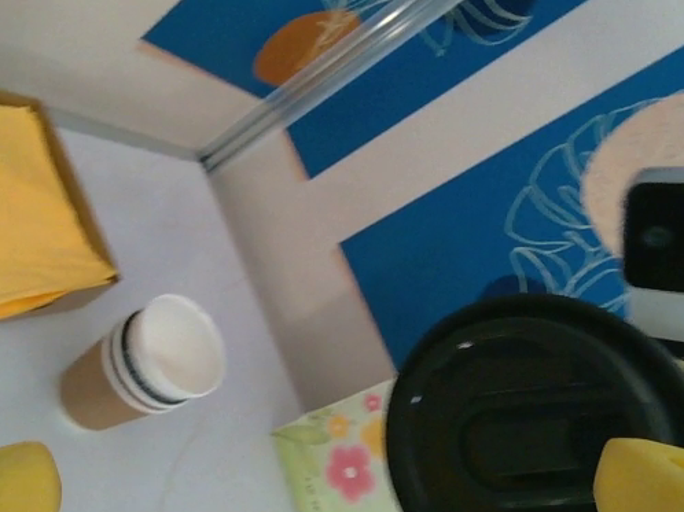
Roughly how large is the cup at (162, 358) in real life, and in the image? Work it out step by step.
Physical size ≈ 14.2 cm
Edge pixels: (73, 418), (213, 324)
Apparent size = √((213 - 73)² + (418 - 324)²) = 169 px
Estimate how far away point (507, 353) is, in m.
0.15
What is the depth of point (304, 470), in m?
0.65
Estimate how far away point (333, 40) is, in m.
0.77
